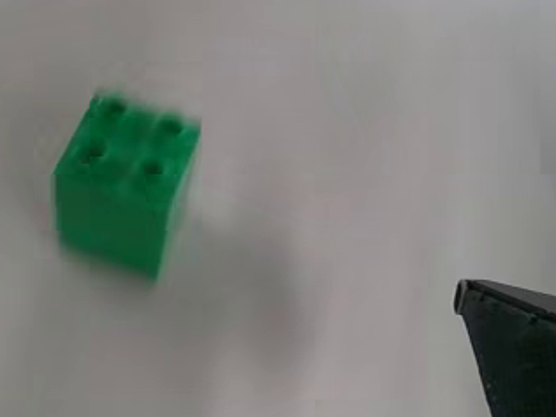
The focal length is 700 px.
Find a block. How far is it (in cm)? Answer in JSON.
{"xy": [127, 183], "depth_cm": 17.0}
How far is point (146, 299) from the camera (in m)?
0.193
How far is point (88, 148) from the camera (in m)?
0.175
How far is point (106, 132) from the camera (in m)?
0.177
